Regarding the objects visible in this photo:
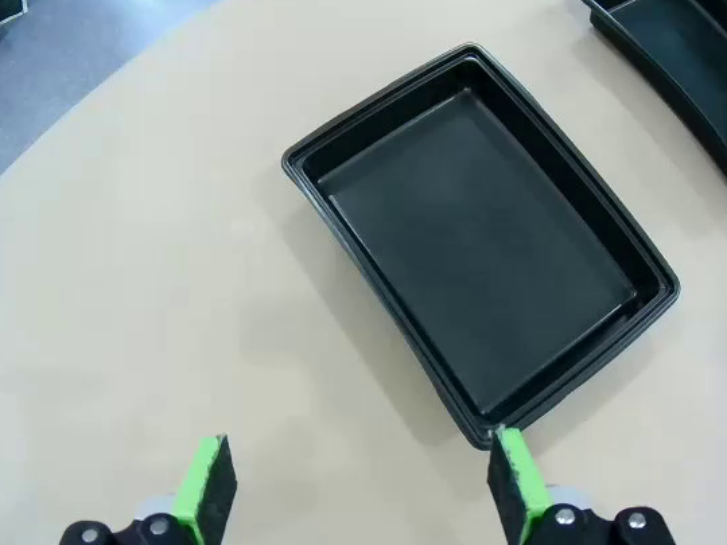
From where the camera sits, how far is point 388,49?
30.5 centimetres

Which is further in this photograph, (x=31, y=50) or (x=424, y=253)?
(x=31, y=50)

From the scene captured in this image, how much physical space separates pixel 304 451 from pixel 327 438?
0.015m

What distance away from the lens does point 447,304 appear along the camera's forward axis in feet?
0.861

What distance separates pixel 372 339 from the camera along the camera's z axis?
0.863ft

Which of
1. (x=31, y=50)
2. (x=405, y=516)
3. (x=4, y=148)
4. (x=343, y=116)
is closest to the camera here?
(x=405, y=516)

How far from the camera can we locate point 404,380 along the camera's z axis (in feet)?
0.841

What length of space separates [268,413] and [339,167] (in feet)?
0.491

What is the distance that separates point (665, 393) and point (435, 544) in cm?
15.7

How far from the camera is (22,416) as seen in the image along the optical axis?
0.278 metres

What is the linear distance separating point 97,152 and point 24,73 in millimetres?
1787

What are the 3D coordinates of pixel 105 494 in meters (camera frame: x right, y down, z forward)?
(-0.167, 0.142, 0.259)

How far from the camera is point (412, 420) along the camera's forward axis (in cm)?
25.1

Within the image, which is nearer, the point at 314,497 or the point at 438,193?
the point at 314,497

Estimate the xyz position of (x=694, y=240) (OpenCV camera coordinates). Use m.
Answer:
(0.206, -0.022, 0.253)

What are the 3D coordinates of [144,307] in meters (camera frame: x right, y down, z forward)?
(-0.138, 0.021, 0.283)

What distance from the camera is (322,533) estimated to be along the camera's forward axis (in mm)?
242

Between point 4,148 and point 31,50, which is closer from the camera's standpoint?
point 4,148

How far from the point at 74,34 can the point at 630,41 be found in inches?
76.32

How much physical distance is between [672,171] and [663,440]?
16.7 centimetres

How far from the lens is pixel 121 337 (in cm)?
28.1

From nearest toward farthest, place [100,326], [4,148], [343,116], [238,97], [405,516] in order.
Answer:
[405,516]
[343,116]
[100,326]
[238,97]
[4,148]

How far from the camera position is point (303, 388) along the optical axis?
26.1cm
